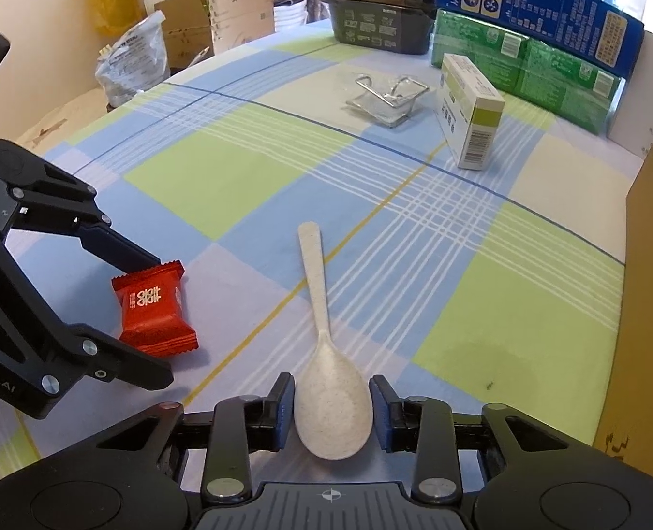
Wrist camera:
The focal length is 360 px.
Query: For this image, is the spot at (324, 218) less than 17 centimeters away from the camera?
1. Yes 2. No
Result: 2.
